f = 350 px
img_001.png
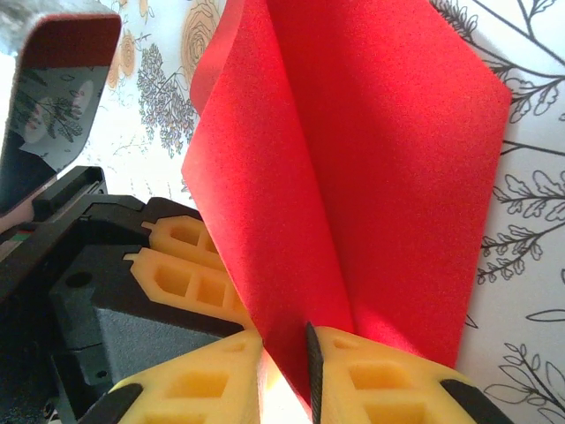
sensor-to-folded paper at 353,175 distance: 99 millimetres
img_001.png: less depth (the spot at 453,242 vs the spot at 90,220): the spot at 453,242
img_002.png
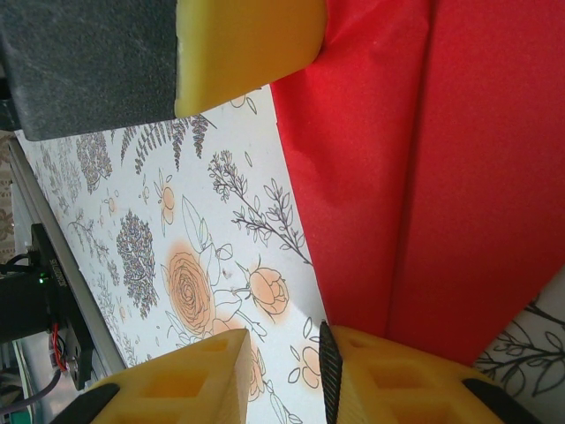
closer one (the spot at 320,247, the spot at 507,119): the spot at 507,119
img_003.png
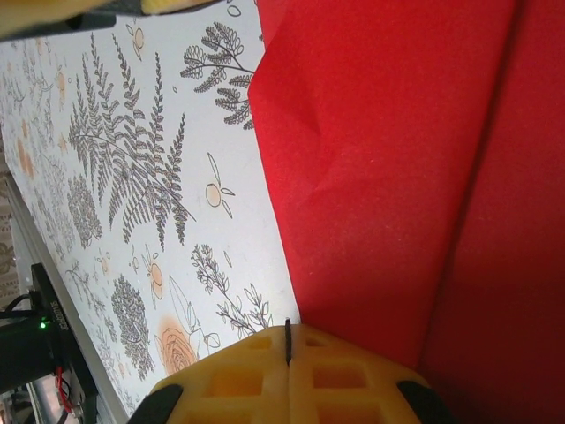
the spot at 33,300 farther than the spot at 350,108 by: 326 millimetres
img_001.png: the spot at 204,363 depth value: 70 millimetres
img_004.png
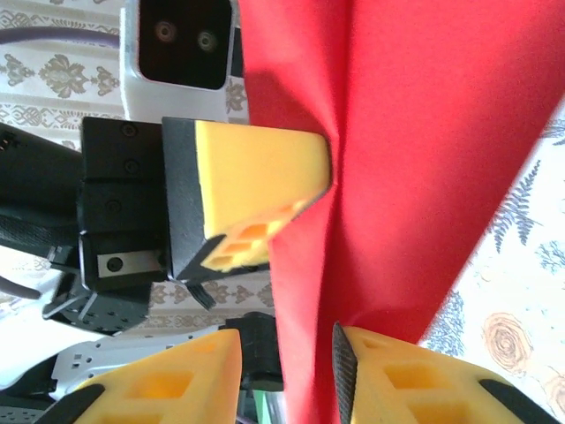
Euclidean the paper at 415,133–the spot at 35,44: 681 millimetres
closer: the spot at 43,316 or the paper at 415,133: the paper at 415,133
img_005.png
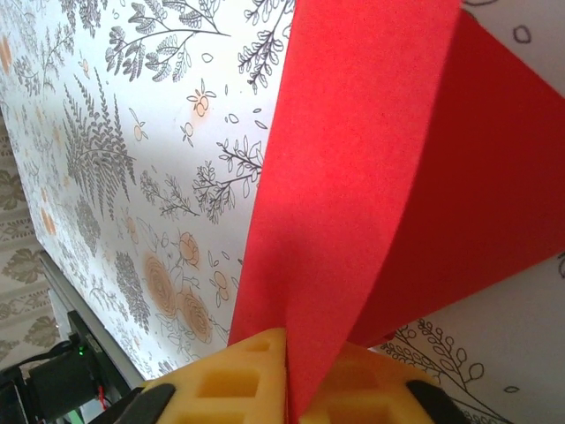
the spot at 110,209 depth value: 242 millimetres
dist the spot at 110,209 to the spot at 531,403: 248 millimetres
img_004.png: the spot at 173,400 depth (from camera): 58 millimetres
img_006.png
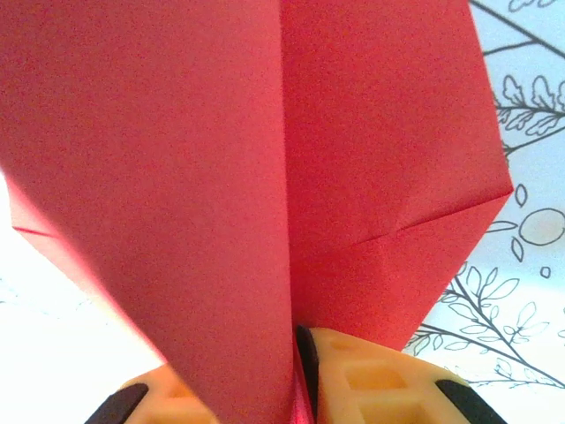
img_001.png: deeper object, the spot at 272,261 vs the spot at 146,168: the spot at 146,168
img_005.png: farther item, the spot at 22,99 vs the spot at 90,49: the spot at 22,99
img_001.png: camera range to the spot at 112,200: 116 millimetres
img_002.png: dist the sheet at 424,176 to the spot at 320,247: 33 millimetres
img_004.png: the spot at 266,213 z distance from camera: 93 millimetres
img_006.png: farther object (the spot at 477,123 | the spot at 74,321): the spot at 74,321
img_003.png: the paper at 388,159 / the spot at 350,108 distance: 13 millimetres
